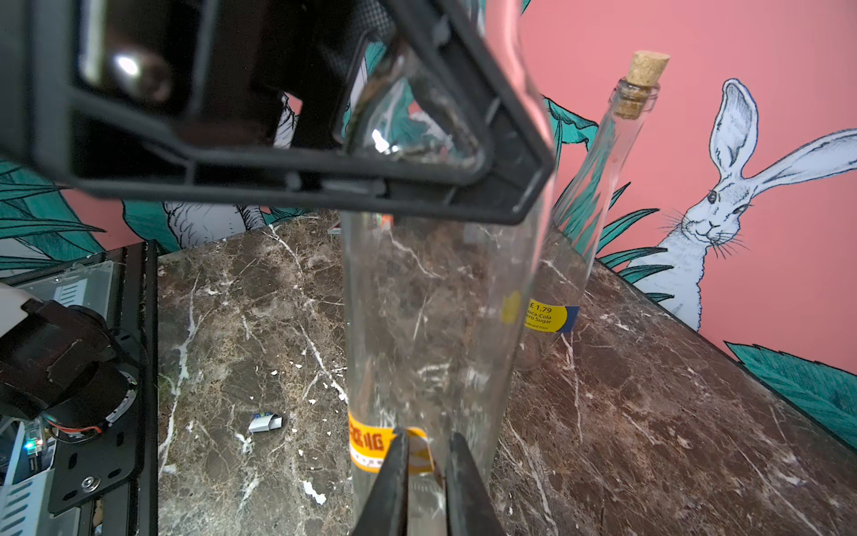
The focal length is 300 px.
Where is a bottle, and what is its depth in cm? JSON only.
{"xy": [578, 215], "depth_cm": 27.2}
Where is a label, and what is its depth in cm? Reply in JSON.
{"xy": [551, 319], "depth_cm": 32.9}
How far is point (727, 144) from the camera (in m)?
0.399
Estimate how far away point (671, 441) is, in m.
0.362
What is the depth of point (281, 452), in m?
0.339
